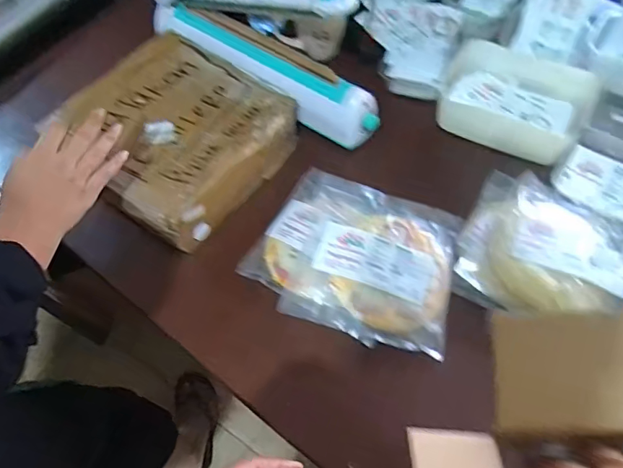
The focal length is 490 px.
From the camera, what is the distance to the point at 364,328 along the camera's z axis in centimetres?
59.4

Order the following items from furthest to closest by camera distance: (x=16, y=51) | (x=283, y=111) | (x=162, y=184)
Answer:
(x=16, y=51)
(x=283, y=111)
(x=162, y=184)

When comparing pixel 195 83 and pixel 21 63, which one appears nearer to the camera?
pixel 195 83

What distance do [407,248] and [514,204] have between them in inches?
6.23

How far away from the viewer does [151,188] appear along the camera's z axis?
0.620 metres

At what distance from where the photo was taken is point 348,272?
0.597 m

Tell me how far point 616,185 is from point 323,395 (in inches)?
19.41

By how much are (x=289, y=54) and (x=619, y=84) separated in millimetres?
516

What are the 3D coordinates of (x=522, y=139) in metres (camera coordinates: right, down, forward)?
(0.312, -0.139, 0.721)

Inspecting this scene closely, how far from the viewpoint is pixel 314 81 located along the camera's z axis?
0.727 meters

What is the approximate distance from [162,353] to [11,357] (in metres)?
0.968

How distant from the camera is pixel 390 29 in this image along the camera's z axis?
79.7 centimetres

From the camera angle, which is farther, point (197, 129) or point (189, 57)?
point (189, 57)

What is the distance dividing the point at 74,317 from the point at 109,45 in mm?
721

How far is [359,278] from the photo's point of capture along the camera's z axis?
58.9 centimetres

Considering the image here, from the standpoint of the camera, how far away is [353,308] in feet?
1.952

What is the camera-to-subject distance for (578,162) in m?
0.685

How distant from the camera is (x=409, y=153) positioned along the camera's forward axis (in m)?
0.762

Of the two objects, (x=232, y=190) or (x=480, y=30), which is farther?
(x=480, y=30)

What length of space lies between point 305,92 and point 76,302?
3.018 ft

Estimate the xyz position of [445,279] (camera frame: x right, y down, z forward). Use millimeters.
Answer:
(170, 58, 613)

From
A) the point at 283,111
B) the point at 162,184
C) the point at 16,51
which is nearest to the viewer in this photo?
the point at 162,184

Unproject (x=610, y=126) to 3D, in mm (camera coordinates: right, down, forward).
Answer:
(456, -164, 741)
